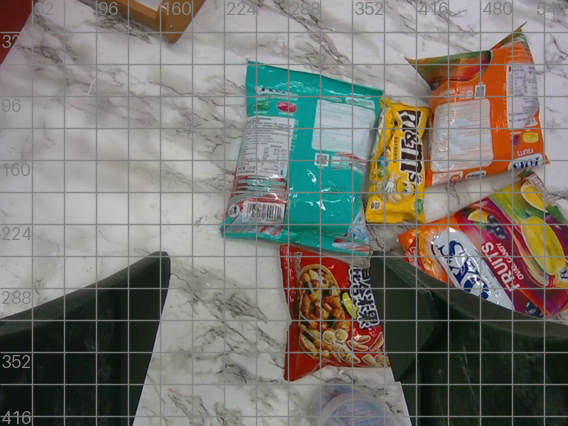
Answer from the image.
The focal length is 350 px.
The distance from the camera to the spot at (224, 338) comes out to 30.6 cm.
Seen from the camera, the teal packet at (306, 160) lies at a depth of 30.9 cm.
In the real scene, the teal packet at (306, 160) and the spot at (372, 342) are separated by 15.9 cm, point to point.
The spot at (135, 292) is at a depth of 11.3 cm.
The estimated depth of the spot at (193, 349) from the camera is 30.2 cm.
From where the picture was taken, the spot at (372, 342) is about 26.6 cm away.
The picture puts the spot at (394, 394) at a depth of 30.5 cm.
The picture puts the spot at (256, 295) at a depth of 31.6 cm.
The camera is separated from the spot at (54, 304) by 8.9 cm.
